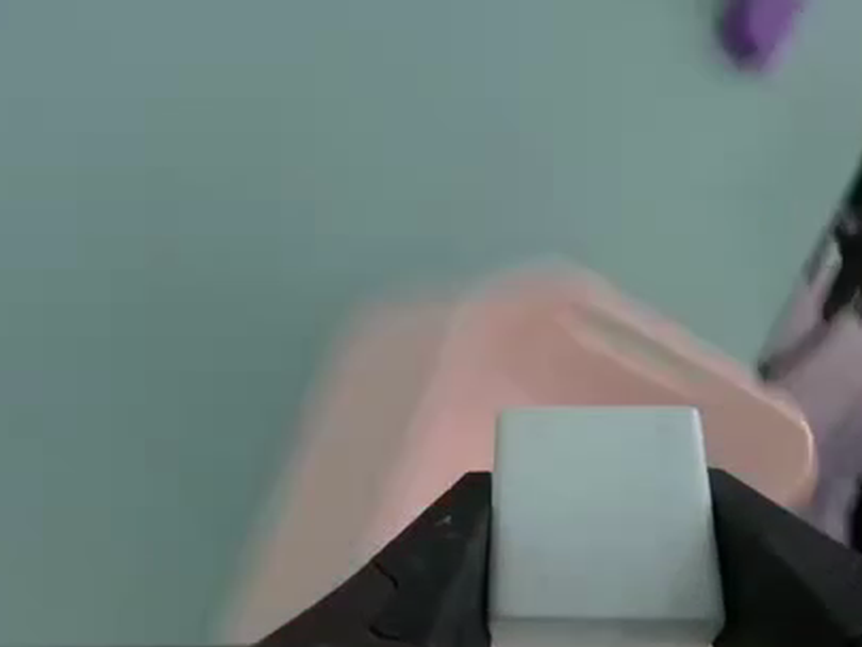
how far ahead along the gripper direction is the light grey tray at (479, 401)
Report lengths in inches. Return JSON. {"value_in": 5.0}
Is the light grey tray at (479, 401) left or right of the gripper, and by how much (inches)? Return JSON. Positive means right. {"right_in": -1.0}
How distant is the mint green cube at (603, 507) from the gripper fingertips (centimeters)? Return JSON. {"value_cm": 1.9}
